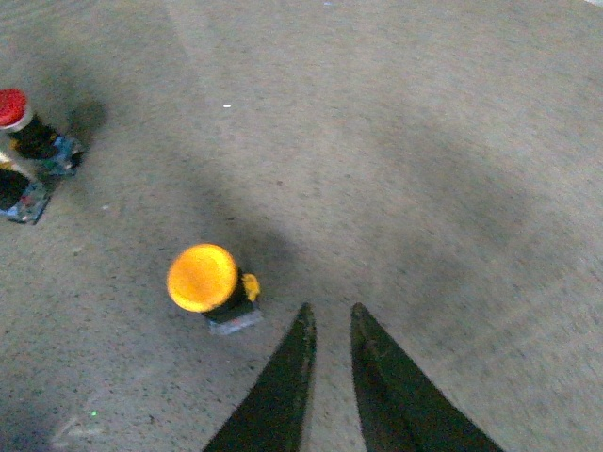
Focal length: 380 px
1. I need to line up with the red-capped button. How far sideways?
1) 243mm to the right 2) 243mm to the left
2
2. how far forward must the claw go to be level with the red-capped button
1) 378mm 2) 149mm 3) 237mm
3
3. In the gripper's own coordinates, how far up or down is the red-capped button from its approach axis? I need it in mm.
10mm up.
